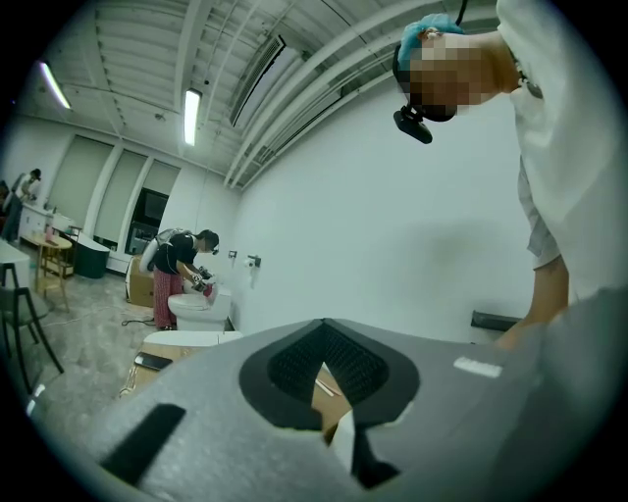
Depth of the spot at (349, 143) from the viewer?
~2.9 ft
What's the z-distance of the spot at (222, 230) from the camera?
~9.1 ft
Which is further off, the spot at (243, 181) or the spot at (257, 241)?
The spot at (243, 181)
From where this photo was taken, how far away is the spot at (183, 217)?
~7.5 ft
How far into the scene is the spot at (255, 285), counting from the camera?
~4.5 ft
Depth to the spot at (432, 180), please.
~1.6 ft
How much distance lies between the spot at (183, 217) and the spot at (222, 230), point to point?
~2.8 ft
